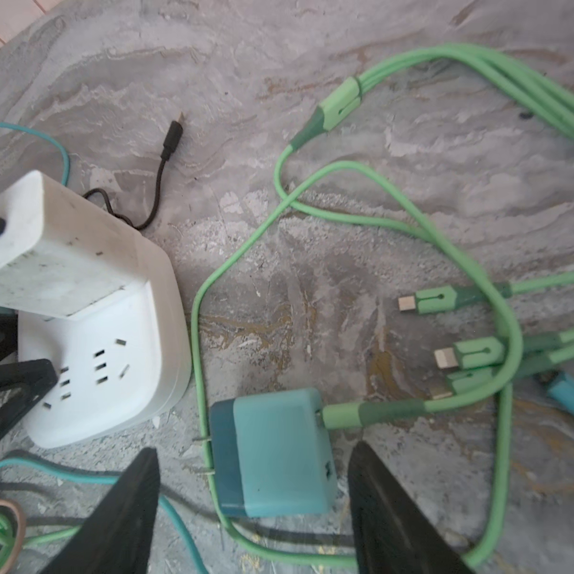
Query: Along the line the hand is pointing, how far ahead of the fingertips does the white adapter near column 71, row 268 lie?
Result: approx. 58 mm
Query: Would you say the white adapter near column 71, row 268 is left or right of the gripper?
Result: left
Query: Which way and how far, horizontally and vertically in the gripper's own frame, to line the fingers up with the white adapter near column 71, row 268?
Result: 68 mm to the left; 33 mm up
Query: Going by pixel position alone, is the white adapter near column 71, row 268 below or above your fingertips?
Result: above
